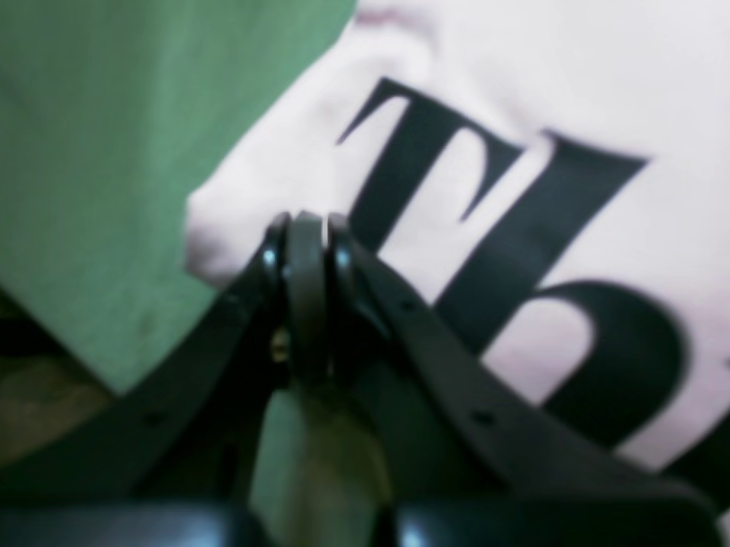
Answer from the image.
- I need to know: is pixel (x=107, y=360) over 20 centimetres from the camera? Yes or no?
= no
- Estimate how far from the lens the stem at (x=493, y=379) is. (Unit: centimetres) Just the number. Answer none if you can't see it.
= none
